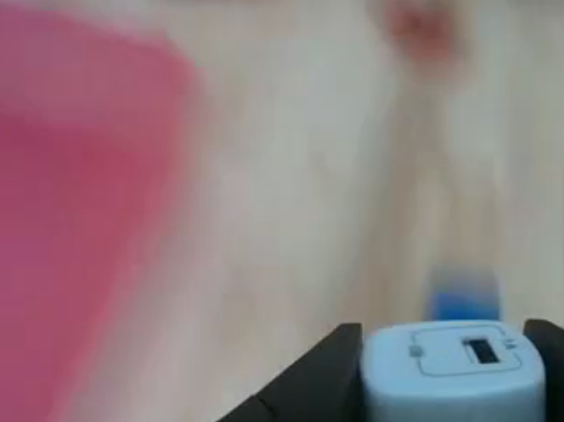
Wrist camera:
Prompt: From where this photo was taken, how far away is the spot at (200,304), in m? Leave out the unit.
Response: 0.294

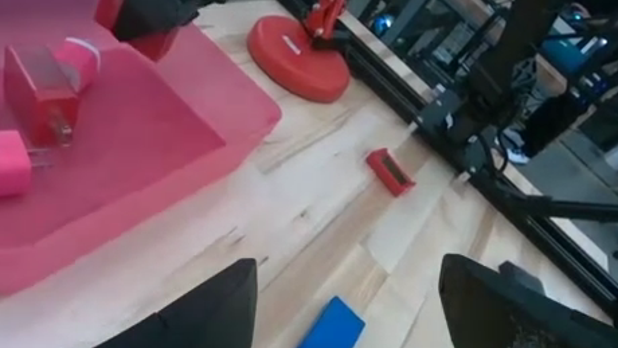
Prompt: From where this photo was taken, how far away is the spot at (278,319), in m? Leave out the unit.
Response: 0.334

